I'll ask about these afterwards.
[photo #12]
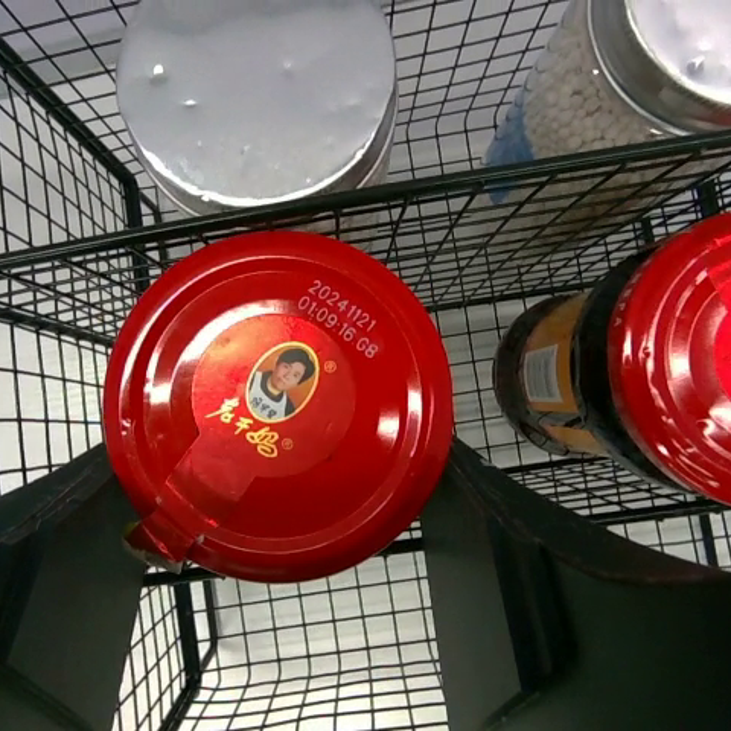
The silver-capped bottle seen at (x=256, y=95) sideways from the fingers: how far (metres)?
left 0.004 m
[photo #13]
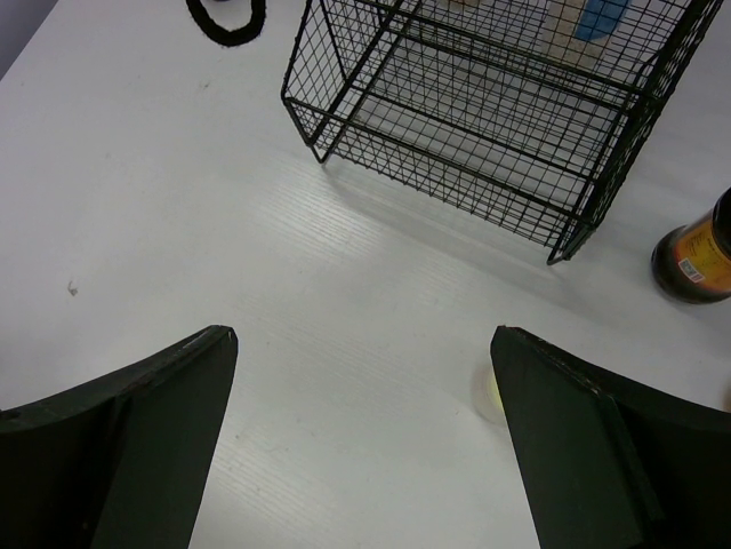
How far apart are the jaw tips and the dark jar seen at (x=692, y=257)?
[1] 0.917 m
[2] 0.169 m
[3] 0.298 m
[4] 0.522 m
[3]
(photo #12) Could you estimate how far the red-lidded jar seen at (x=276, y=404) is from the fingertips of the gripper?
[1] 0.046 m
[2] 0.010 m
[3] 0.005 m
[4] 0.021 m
[1]
